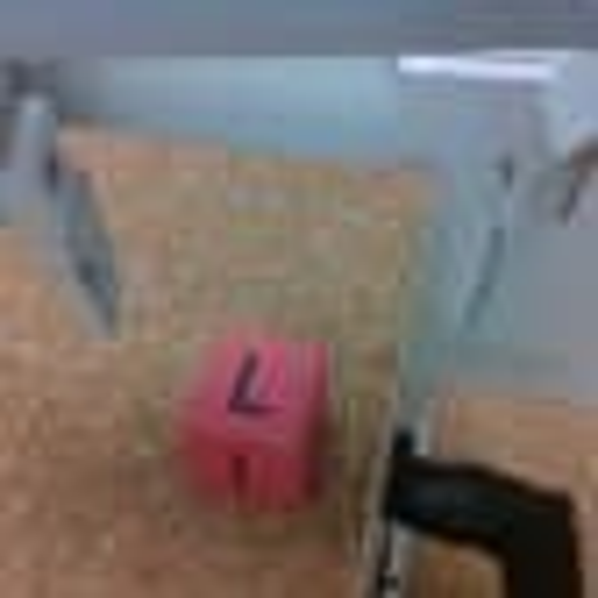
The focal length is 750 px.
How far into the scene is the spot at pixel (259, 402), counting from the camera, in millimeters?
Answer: Approximately 207 millimetres
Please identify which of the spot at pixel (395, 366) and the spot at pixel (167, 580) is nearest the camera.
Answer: The spot at pixel (167, 580)
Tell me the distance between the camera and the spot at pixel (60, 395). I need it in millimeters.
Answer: Approximately 253 millimetres
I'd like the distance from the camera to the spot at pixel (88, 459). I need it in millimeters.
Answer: Approximately 236 millimetres
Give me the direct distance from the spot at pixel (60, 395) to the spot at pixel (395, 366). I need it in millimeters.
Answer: Approximately 113 millimetres
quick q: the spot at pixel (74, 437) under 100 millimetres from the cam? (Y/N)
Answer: N
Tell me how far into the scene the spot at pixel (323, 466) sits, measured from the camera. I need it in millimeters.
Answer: Approximately 232 millimetres
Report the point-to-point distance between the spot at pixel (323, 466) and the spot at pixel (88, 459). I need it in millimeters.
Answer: Approximately 74 millimetres
